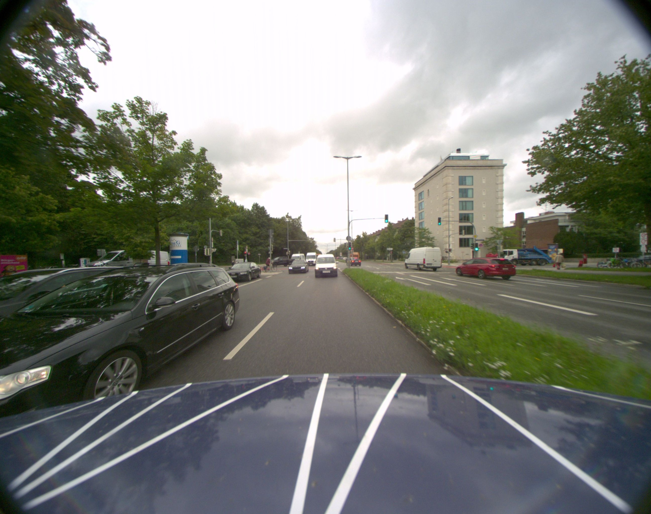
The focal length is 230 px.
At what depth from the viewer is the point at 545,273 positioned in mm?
18432

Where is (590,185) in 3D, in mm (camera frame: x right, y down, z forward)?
(14285, -3982, 12371)

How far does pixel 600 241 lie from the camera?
169 ft

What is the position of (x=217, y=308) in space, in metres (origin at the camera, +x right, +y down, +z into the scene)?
(-2.17, 0.97, 4.55)

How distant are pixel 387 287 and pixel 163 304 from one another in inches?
282

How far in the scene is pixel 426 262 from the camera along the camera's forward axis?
23700mm

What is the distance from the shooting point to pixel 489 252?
5205 centimetres

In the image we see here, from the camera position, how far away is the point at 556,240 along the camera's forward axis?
51007 millimetres

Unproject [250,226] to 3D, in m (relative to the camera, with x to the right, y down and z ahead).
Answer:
(-21.27, -9.26, 64.03)

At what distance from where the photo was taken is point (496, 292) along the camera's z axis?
10246 millimetres

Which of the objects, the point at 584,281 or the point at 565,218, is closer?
the point at 584,281

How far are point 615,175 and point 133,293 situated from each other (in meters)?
19.2

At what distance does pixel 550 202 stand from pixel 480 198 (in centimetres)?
3883

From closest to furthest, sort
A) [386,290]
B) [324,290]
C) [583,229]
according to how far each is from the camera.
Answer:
[386,290]
[324,290]
[583,229]

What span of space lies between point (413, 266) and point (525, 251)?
2693cm

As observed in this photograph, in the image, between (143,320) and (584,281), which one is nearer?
(143,320)

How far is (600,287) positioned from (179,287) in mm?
19147

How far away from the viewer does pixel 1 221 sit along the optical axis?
1028 centimetres

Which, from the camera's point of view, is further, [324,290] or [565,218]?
[565,218]

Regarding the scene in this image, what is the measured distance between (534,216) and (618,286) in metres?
64.0

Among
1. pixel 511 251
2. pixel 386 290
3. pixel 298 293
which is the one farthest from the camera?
pixel 511 251

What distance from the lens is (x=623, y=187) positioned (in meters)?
10.8

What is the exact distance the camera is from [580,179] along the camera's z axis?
1442 centimetres
